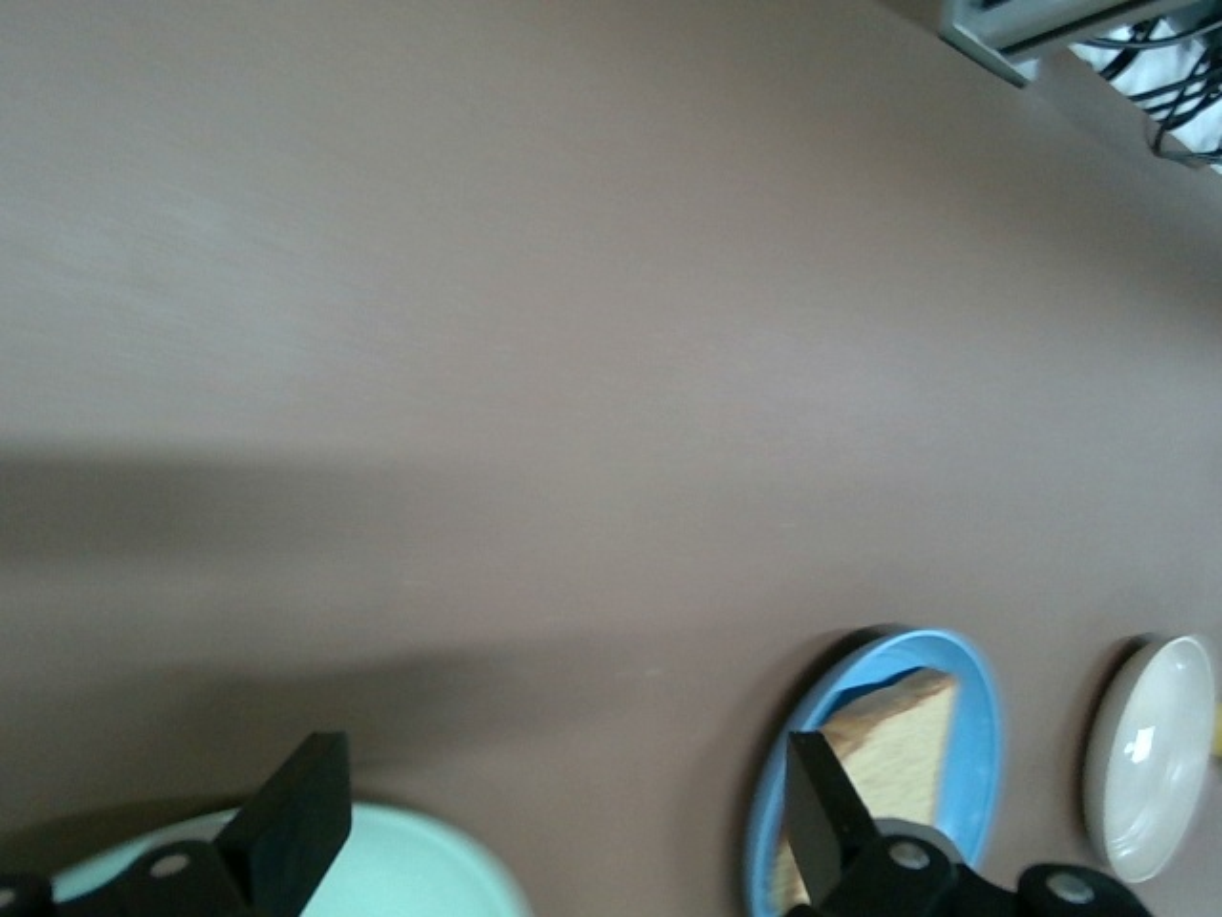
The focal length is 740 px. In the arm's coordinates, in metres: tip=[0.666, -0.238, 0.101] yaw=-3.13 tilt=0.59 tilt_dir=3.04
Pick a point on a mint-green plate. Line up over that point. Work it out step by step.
Mint-green plate: at (411, 864)
Where the gripper would land: (413, 613)
Offset right in the image: about -0.013 m
Offset up in the image: about -0.078 m
Image right, in the arm's axes = (cos(yaw), sin(yaw)) = (cos(-3.13), sin(-3.13)) = (-1.000, -0.012)
Image up, in the arm's axes = (-sin(yaw), cos(yaw)) = (0.012, -1.000)
Move = offset right * image right + offset up * image up = -0.013 * (-1.000, -0.012) + (-0.078) * (0.012, -1.000) = (0.012, 0.078) m
Goal = tip + move = (0.666, -0.238) + (0.012, 0.078) = (0.678, -0.160) m
Distance to move = sqrt(0.012^2 + 0.078^2) = 0.079 m
Lined up already (within 0.02 m)? 0.079 >= 0.02, so no
